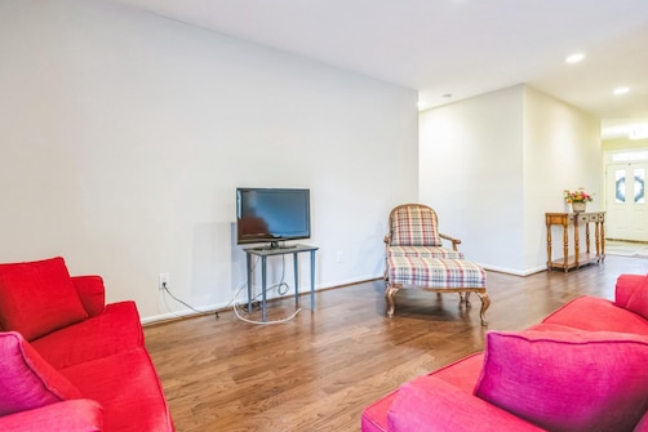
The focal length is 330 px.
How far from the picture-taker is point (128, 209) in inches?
97.8

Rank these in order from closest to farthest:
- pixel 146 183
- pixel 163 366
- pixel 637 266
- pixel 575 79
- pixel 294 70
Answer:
1. pixel 163 366
2. pixel 146 183
3. pixel 294 70
4. pixel 575 79
5. pixel 637 266

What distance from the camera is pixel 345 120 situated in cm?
374

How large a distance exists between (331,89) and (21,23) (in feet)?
8.60

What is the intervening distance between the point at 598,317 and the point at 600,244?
473 cm

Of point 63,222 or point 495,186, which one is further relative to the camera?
point 495,186

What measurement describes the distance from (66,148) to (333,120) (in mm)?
2462

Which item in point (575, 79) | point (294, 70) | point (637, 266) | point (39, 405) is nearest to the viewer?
point (39, 405)

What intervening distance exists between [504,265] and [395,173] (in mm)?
1976

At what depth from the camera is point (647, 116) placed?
19.9ft

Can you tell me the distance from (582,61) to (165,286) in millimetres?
4781

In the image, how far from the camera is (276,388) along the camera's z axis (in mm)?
1827

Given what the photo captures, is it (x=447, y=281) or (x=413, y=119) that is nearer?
(x=447, y=281)

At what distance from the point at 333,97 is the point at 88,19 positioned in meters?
2.29

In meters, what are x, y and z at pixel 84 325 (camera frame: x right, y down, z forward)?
(-1.17, 0.53, 1.58)

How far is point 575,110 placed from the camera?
211 inches

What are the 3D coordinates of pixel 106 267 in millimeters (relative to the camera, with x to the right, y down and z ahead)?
(-1634, 378, 2420)

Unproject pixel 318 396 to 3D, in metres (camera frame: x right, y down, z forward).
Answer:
(-0.04, 0.93, 1.77)

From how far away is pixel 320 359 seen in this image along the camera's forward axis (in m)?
2.17

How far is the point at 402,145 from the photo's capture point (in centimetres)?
432

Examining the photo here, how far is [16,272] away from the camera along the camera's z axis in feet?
4.74

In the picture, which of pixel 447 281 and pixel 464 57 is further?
pixel 464 57

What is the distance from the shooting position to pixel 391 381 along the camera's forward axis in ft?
6.34
